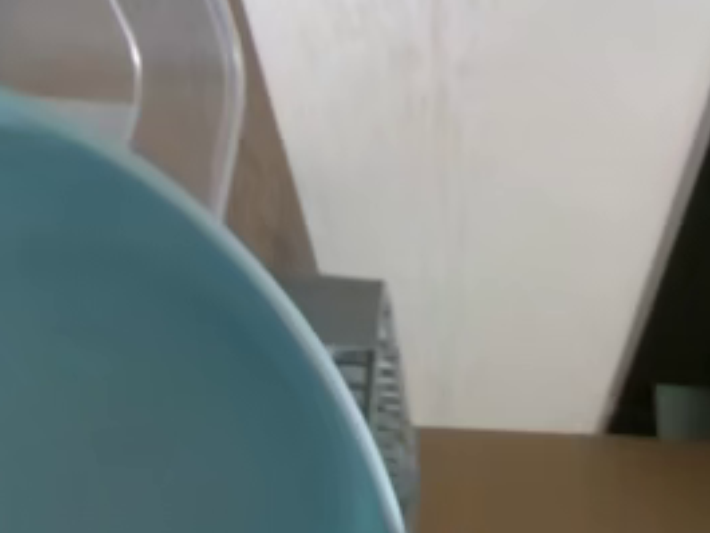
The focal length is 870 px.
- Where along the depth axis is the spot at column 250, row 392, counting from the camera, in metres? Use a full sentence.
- The distance from the camera to the spot at column 250, row 392 is 0.120 metres.
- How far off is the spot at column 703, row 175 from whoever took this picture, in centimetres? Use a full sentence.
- The spot at column 703, row 175 lies at roughly 80.5 centimetres from the camera.
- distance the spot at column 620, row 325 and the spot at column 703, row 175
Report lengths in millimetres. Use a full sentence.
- A straight line from the spot at column 620, row 325 to the spot at column 703, row 175 would be 253 millimetres long.
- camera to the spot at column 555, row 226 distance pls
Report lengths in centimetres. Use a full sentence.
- The camera sees the spot at column 555, row 226 at a depth of 84.1 centimetres.
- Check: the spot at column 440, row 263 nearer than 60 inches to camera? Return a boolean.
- true
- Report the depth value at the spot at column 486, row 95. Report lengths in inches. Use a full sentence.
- In this image, the depth of the spot at column 486, row 95 is roughly 27.3 inches.
